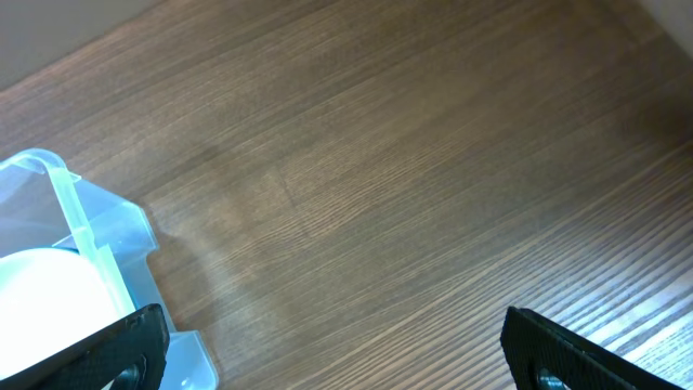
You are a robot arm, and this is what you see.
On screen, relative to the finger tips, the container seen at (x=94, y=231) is higher.
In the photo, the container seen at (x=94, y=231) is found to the left of the gripper.
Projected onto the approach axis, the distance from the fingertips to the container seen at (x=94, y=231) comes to 17.4 centimetres.
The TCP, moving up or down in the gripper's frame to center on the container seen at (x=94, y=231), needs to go 7.5 centimetres down.
